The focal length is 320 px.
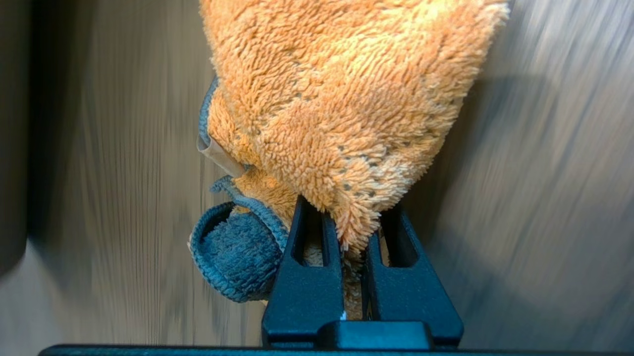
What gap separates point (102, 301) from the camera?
268mm
